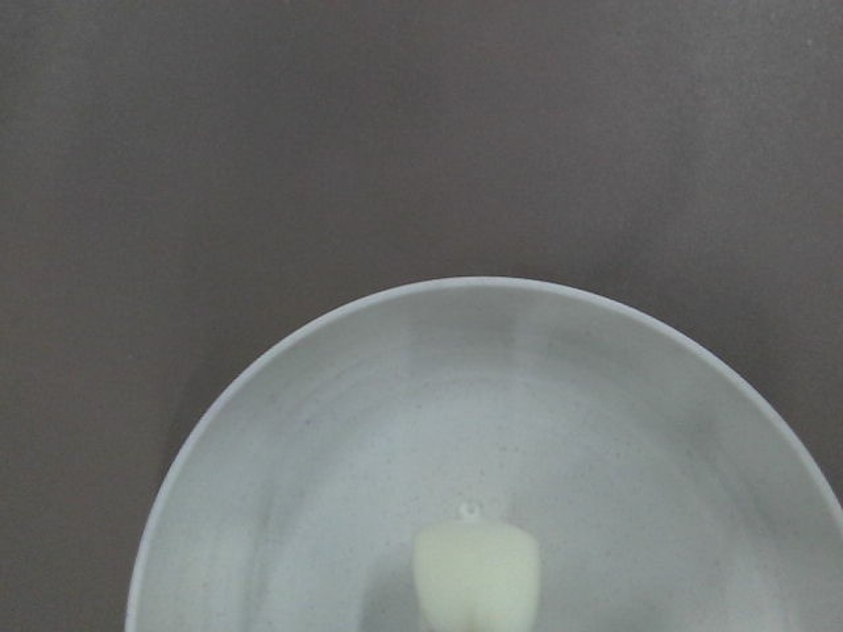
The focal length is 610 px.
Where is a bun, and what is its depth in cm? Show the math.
Position in the image: (478, 576)
Edges: (412, 567), (540, 567)
Size in pixels = 540 - 412 = 128 px
Physical size ≈ 3.5 cm
Distance from the camera = focal length · physical size / size in pixels = 610 · 3.5 / 128 = 16.7 cm
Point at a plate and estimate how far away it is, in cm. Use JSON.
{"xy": [328, 435], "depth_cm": 19.1}
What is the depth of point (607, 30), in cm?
20.4
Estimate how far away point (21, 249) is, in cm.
22.0
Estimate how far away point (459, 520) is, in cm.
18.5
